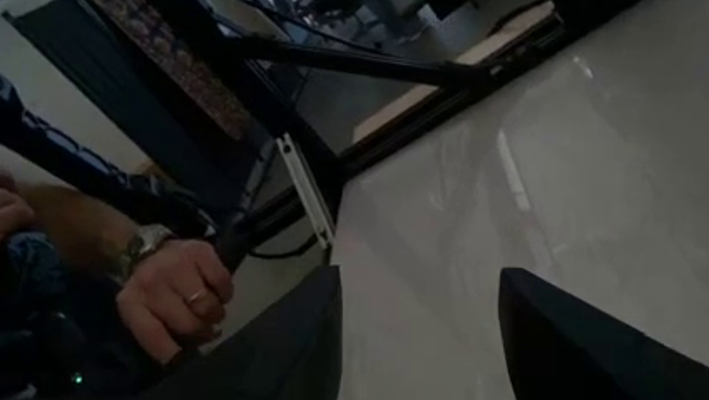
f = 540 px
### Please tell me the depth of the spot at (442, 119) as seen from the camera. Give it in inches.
Close to 25.5 in.

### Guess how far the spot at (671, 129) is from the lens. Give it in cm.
38.9 cm, roughly.

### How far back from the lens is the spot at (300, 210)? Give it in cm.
72.7 cm.

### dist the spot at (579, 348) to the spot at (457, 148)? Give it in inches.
Straight line: 20.4 in.

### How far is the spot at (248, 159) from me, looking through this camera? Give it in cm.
Somewhere near 367.0 cm.

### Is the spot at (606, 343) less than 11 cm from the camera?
yes

